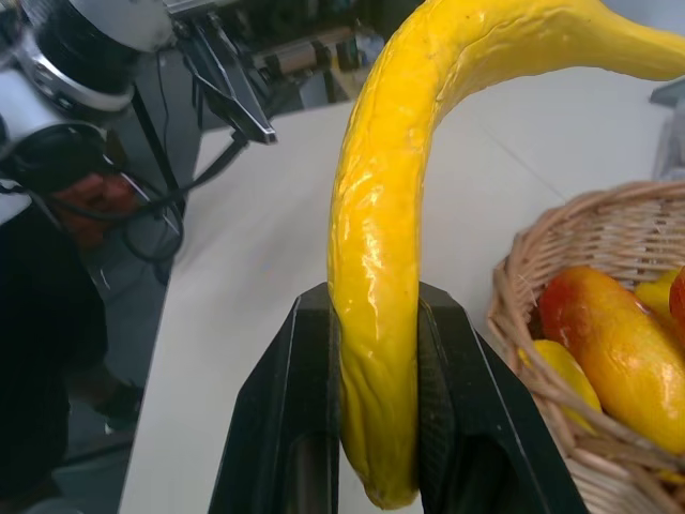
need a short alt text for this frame Gripper holding a yellow banana beside a fruit basket
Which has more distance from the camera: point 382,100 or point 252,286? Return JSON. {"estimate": "point 252,286"}
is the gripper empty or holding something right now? It's holding something between its fingers.
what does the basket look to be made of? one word Wicker
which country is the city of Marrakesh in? Morocco
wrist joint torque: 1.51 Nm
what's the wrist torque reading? 1.51 Nm
